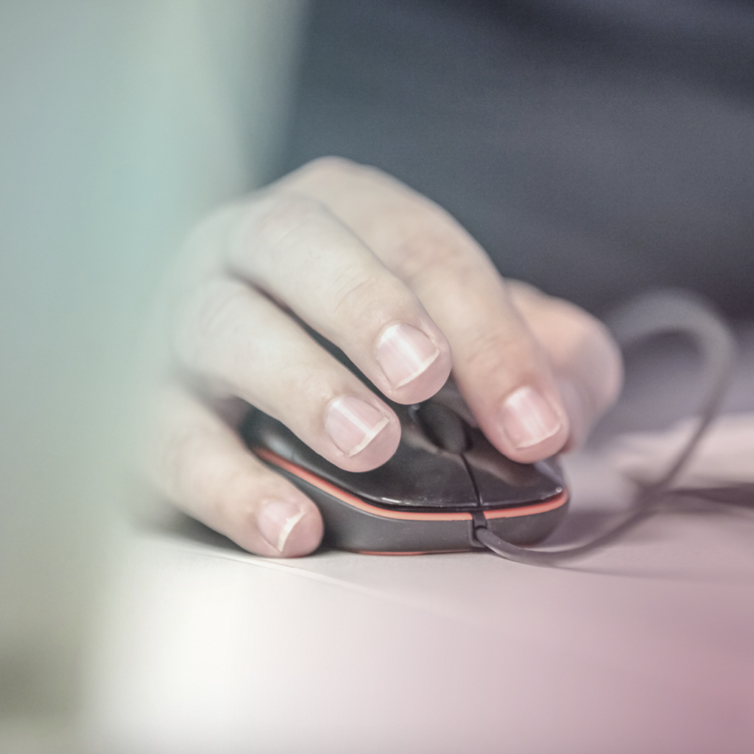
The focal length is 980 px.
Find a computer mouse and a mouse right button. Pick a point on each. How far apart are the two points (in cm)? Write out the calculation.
Computer mouse: at (420, 487), depth ≈ 19.6 cm
Mouse right button: at (508, 476), depth ≈ 20.5 cm
Gap in the image plane ≈ 1.9 cm
Depth gap = 20.5 - 19.6 = 0.9 cm
Straight-line distance = sqrt(gap in the image plane^2 + depth gap^2) = sqrt(1.9^2 + 0.9^2) = 2.1 cm
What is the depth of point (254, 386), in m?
0.216
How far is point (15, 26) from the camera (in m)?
0.171
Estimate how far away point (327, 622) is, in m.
0.166
